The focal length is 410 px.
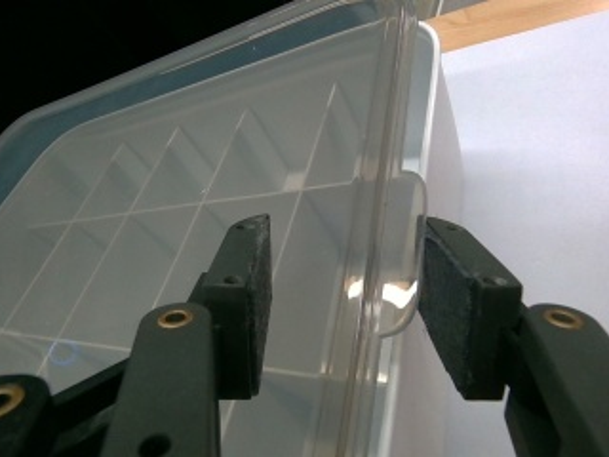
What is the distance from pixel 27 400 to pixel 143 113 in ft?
0.900

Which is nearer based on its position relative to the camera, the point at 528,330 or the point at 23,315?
the point at 528,330

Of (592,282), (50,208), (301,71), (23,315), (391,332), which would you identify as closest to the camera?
(391,332)

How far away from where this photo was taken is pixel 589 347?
0.062m

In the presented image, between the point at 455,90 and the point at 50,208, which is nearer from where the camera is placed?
the point at 455,90

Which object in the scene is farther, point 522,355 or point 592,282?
point 592,282

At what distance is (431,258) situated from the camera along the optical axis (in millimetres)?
92

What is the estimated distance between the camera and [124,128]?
306 millimetres

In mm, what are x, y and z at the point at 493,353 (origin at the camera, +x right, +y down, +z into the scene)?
(35, 23, 75)

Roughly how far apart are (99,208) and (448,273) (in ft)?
0.848

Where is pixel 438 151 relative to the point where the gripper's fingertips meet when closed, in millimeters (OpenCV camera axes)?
(44, -40, 56)

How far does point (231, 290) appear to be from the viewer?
74 mm

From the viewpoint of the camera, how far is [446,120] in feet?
0.597

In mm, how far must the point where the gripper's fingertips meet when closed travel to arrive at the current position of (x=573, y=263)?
113

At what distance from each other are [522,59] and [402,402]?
23.3cm

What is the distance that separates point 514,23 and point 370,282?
0.281 meters

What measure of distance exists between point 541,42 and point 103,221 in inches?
11.66

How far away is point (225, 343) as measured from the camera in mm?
76

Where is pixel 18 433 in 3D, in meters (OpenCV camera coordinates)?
(-0.036, 0.026, 0.052)

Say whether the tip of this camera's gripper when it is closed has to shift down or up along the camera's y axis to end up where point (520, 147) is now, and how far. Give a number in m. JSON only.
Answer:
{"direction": "up", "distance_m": 0.050}

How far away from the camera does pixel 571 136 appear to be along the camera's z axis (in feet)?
0.656

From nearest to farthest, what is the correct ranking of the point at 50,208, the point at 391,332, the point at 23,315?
1. the point at 391,332
2. the point at 23,315
3. the point at 50,208

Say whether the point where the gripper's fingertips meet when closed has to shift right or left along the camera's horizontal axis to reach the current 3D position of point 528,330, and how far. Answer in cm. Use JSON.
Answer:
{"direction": "right", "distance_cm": 2.7}

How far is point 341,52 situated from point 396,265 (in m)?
0.155

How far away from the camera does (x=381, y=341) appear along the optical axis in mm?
102

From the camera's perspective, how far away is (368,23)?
8.14 inches

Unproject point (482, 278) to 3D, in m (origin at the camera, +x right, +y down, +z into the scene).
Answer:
(0.032, 0.009, 0.074)
